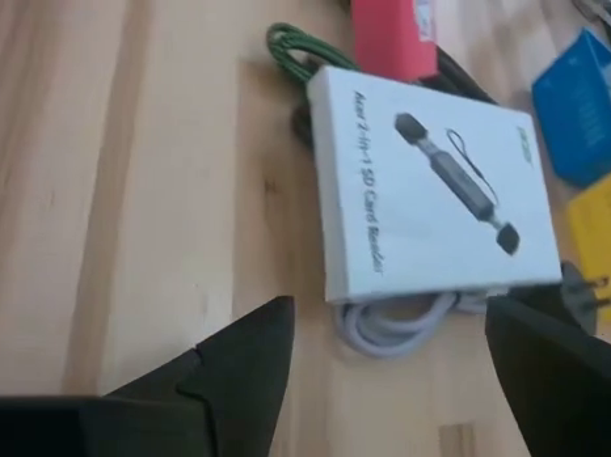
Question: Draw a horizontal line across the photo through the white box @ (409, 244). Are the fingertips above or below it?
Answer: In the photo, the fingertips are below the white box @ (409, 244).

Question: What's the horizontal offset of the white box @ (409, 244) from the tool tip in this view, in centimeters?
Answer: Approximately 1.1 centimeters to the right.

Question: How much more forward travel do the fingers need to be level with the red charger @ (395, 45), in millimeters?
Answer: 122 millimeters more.

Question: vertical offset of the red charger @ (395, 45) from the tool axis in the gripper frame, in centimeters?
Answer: Move 7.1 centimeters up.

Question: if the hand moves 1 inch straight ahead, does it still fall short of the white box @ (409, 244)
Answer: yep

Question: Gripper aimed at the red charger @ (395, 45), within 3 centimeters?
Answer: nope

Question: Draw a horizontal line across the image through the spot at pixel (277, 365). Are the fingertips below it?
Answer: Nope.

